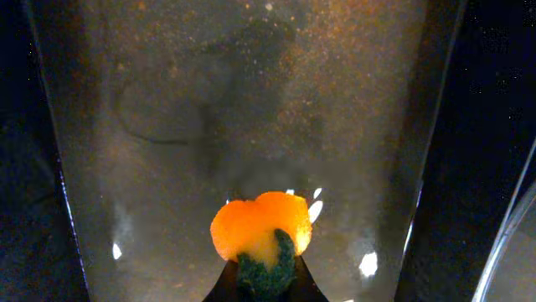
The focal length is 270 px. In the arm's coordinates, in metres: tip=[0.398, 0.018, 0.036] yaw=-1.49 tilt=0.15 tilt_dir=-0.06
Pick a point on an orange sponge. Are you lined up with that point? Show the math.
Orange sponge: pixel (260, 226)
Spot straight below the gripper: (265, 194)
Offset right in the image ≈ -0.002 m
Offset up in the image ≈ 0.013 m, after correcting for the viewing angle (in raw pixels, the point is below the landing spot)
Image right, in the arm's axes = (cos(yaw), sin(yaw)) = (cos(-1.49), sin(-1.49)) = (0.081, -0.997)
Image up, in the arm's axes = (-sin(yaw), cos(yaw)) = (0.997, 0.081)
Move = offset right · image right + offset up · image up = -0.002 · (0.081, -0.997) + 0.013 · (0.997, 0.081) = (0.013, 0.003) m
Goal = tip + move = (0.398, 0.018) + (0.013, 0.003) = (0.411, 0.021) m
Distance to move = √(0.013² + 0.003²) = 0.013 m
Lined up (within 0.02 m)? 0.013 < 0.02, so yes
